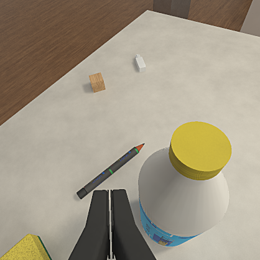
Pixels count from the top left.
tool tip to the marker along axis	18.1 centimeters.
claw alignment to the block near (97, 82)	Left 2.1 centimeters; up 5.2 centimeters.
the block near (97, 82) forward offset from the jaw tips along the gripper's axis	32.9 centimeters.
